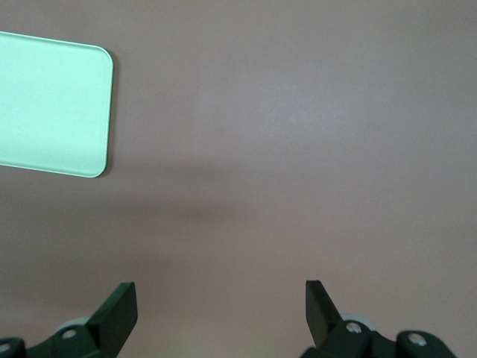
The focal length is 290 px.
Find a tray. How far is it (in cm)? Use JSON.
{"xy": [55, 82], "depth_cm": 58.2}
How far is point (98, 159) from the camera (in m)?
0.604
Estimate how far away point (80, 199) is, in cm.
62.2
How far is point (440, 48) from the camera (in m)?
0.558
